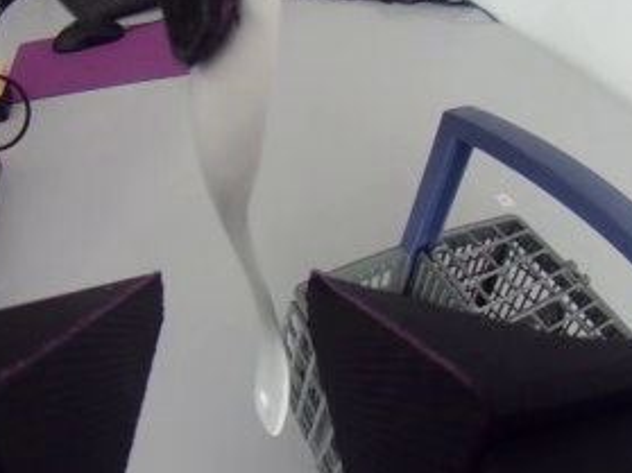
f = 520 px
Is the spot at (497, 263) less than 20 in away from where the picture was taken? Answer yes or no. Yes
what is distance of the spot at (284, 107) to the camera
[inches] 24.5 in
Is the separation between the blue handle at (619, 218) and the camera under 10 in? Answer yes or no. Yes
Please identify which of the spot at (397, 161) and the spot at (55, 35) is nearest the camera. The spot at (397, 161)
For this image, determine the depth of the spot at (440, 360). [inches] 2.7 in
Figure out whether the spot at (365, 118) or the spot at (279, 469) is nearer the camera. The spot at (279, 469)
